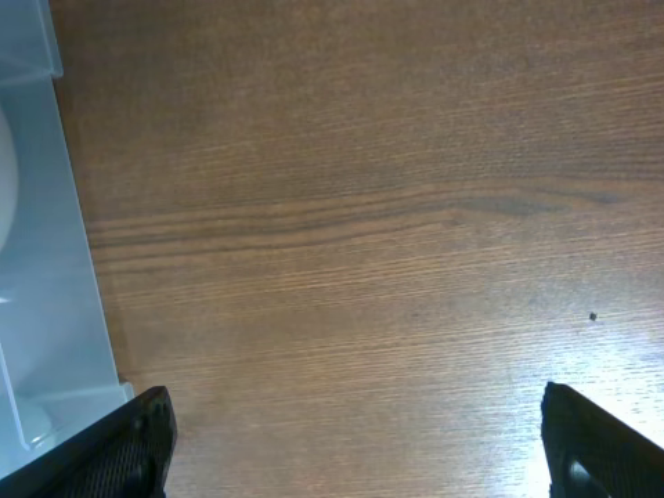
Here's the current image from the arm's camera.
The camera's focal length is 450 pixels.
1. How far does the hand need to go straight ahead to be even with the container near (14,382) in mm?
167 millimetres
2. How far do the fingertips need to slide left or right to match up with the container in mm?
231 millimetres left
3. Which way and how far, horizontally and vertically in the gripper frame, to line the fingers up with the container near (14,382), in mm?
231 millimetres left, 141 millimetres down
